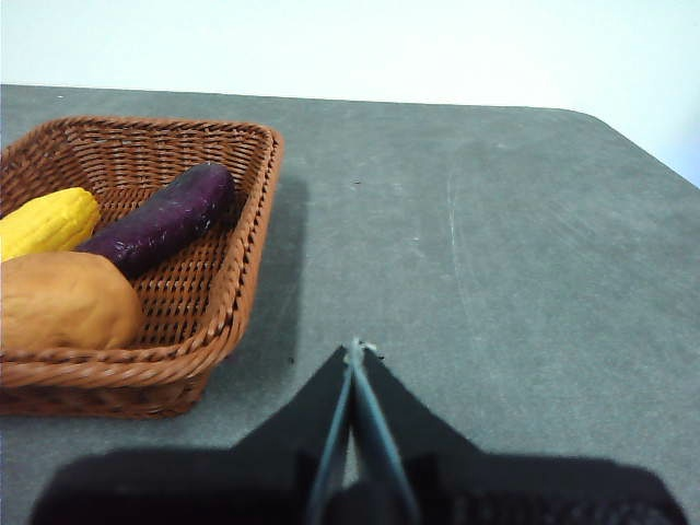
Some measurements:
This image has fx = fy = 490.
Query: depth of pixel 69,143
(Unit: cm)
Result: 39.8 centimeters
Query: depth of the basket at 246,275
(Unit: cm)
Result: 25.1 centimeters
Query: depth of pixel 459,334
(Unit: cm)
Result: 31.9 centimeters
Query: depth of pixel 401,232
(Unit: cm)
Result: 41.8 centimeters
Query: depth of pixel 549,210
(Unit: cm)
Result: 46.9 centimeters
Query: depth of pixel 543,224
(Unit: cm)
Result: 44.6 centimeters
